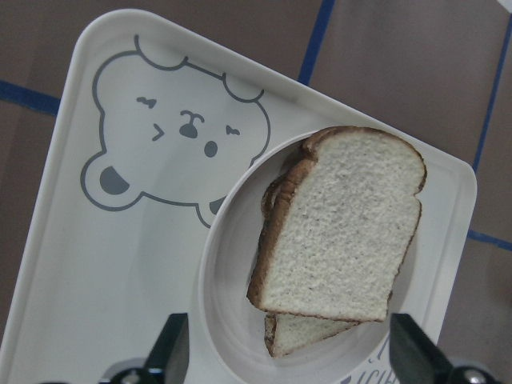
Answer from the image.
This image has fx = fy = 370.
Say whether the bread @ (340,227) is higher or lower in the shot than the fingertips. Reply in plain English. The bread @ (340,227) is higher in the shot.
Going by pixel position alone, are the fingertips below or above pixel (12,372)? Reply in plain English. The fingertips appear above pixel (12,372) in the 2D image.
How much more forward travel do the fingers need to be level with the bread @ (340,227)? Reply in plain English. Looking down the gripper's axis, the fingertips are behind the bread @ (340,227) by 9.2 centimeters.
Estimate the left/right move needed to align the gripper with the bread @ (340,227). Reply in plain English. The lateral shift required before the jaws line up with the bread @ (340,227) is 4.3 centimeters to the right.
